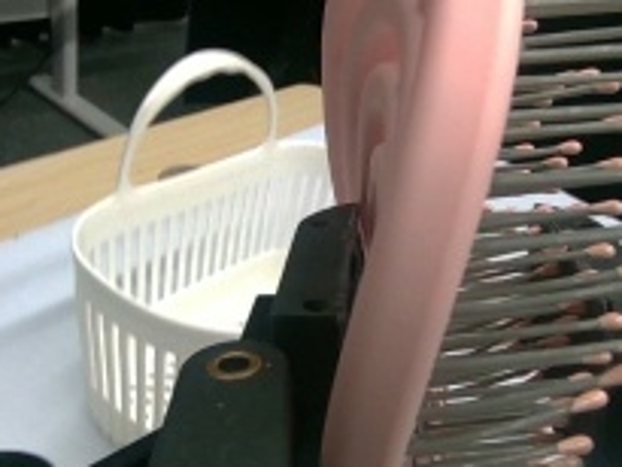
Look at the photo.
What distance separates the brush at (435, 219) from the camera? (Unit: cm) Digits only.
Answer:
5.5
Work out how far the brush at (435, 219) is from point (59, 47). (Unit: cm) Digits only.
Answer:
191.8
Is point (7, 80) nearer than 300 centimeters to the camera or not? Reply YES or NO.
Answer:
YES.
